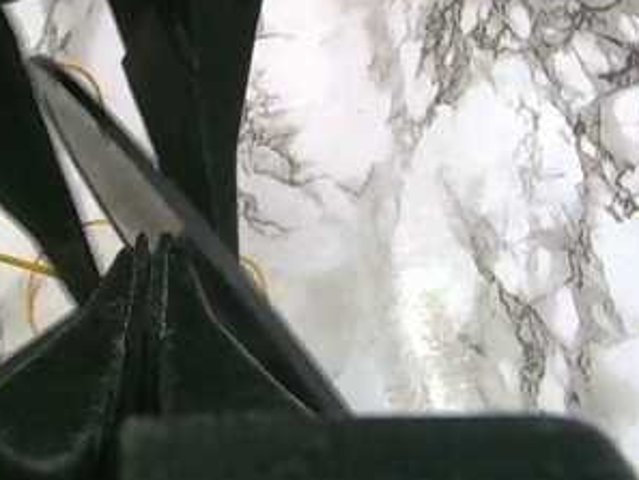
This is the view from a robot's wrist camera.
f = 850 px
### Does the spot at pixel (276,166) lie beyond 16 centimeters of the camera? Yes or no?
yes

### Which is the closer of the two, the spot at pixel (622,69) or the spot at pixel (513,308)?
the spot at pixel (513,308)

### Check the photo: how much farther is the spot at pixel (345,341) than the spot at pixel (145,334) in cm?
roughly 24 centimeters

### Let me know the depth of the spot at pixel (633,134). Give it in cm.
roughly 38 centimeters

### Estimate the distance from the camera to the spot at pixel (439,390). Give it in cm.
roughly 33 centimeters

